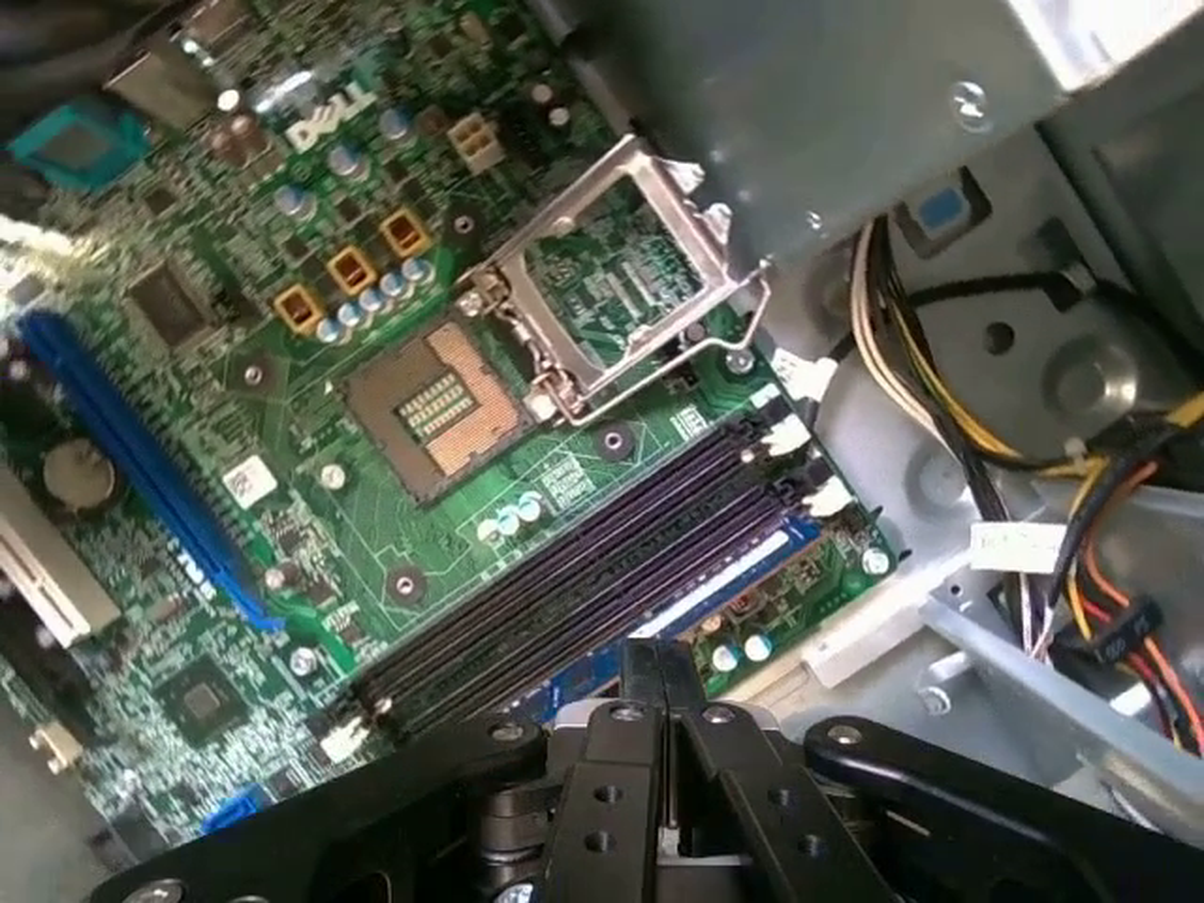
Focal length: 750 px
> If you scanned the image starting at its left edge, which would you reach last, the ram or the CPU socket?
the ram
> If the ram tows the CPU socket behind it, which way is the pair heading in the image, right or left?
right
